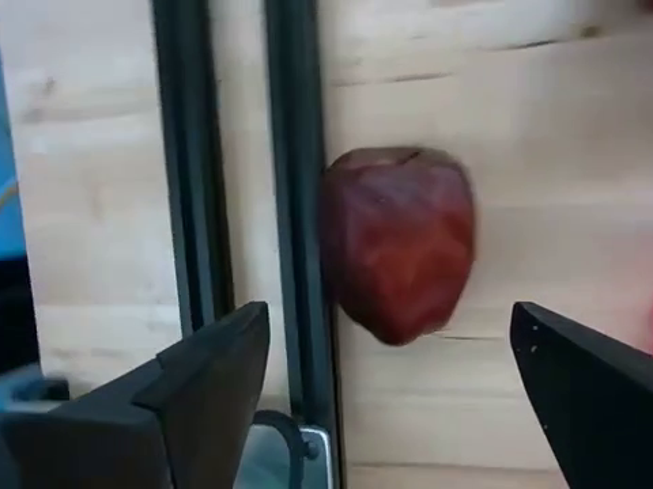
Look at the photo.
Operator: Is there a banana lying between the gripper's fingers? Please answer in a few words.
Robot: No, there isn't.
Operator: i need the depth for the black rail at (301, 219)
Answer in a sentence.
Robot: Judging by eye, the black rail at (301, 219) is 21 cm from the camera.
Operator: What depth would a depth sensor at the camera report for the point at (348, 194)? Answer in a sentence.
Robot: From the viewpoint of this photo, the point at (348, 194) is 17 cm away.
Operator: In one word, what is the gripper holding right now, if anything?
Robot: Nothing
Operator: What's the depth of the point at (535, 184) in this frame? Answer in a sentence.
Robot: Looking through the camera, the point at (535, 184) is about 19 cm away.
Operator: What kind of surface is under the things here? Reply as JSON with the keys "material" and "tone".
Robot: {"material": "wood", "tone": "light"}
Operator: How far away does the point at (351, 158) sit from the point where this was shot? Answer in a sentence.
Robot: In this image, the depth of the point at (351, 158) is roughly 19 cm.
